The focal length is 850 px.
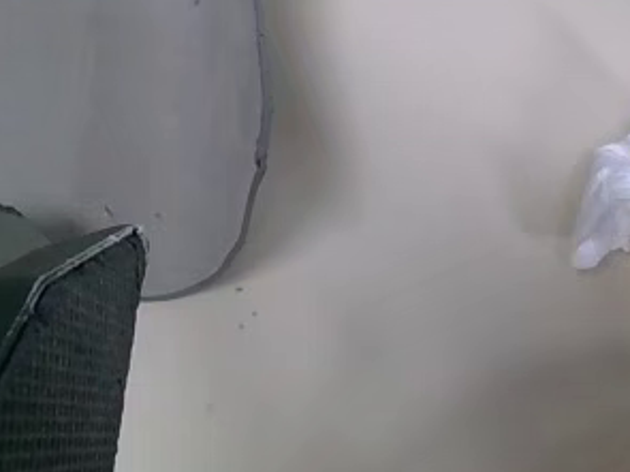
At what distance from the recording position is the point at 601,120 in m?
0.234

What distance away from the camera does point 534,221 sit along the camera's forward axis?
0.212 metres

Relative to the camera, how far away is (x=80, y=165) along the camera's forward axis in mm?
209

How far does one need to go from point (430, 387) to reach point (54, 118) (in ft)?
0.377

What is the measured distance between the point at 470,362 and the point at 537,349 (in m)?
0.016

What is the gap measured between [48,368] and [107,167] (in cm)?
14.1

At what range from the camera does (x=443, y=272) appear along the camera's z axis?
0.201 metres

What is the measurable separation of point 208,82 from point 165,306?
69mm

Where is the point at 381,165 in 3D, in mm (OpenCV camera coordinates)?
(17, -18, 217)

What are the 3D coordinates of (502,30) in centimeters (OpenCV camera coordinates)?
(5.7, -6.2, 25.0)

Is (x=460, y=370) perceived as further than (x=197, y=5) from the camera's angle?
No

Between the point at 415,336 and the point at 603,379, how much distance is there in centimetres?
4.4

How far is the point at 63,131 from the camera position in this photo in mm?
214

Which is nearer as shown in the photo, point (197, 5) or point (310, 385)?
point (310, 385)

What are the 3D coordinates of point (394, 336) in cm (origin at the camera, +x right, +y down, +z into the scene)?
(1.8, 2.2, 19.0)

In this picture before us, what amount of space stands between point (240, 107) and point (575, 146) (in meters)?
0.092

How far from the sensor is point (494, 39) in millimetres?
248

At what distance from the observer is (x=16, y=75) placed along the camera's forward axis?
0.222 metres

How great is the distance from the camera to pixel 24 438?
7.0cm

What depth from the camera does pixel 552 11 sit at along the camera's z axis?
25.7 cm
